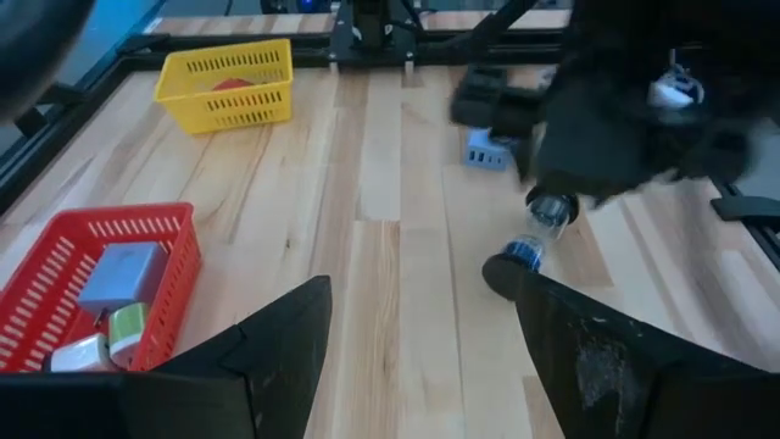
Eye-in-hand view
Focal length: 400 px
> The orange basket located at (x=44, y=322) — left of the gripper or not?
Yes
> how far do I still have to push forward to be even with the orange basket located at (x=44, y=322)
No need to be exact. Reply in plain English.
The forward distance from the fingertips along the gripper's axis to the orange basket located at (x=44, y=322) is 0.15 m.
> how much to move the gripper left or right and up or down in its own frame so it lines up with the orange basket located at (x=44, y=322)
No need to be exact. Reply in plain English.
The in-plane displacement from the gripper axis to the orange basket located at (x=44, y=322) amounts to 0.27 m to the left and 0.11 m down.
